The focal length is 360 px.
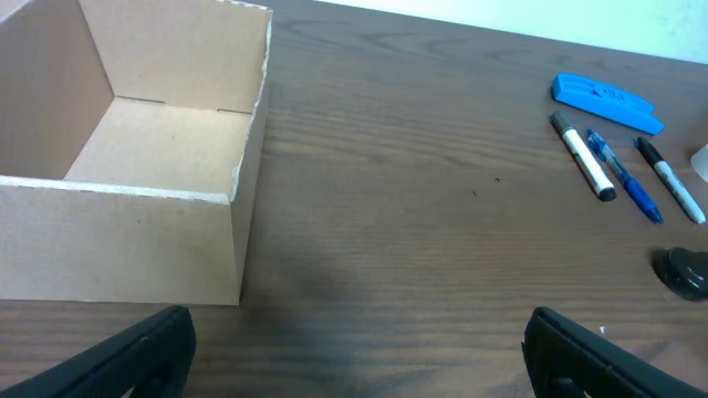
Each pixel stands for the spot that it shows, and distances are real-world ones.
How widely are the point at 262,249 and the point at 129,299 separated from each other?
8.2 centimetres

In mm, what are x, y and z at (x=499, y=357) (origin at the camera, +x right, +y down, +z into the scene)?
(93, 103, 232)

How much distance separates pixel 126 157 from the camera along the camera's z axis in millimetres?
274

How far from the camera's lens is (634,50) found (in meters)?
0.71

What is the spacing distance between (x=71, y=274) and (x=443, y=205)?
258 mm

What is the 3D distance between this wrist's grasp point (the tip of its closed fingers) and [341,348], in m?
0.13

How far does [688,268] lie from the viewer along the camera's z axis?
299 millimetres

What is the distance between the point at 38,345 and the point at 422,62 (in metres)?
0.47

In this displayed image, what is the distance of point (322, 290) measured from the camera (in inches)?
9.34

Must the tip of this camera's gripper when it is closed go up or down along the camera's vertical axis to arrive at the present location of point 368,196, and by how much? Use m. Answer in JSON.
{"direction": "up", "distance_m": 0.037}

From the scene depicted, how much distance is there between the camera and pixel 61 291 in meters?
0.19

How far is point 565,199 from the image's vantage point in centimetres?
35.5

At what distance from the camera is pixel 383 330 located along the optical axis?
229 mm

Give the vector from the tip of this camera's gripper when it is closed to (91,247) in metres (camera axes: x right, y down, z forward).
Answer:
(-0.118, -0.012, 0.064)

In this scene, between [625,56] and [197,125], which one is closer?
[197,125]

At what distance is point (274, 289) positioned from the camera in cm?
23.1

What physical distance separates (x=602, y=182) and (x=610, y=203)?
0.02 m

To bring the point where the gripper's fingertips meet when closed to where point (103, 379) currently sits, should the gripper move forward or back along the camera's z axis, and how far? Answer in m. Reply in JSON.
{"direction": "back", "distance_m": 0.032}

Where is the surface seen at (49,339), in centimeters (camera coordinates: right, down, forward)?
(-16.1, 7.3, 18.6)

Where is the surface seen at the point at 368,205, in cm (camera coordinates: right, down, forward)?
(1.0, 0.4, 29.4)

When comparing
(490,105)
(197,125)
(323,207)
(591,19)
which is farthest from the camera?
(591,19)

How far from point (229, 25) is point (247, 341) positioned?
226 mm

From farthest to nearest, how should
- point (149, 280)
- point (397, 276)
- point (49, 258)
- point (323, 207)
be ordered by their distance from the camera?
point (323, 207), point (397, 276), point (149, 280), point (49, 258)

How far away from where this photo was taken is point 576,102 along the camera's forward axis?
47.9 centimetres

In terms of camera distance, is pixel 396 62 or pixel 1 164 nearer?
pixel 1 164

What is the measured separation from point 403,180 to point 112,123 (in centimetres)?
24.9

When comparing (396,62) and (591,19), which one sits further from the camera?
(591,19)
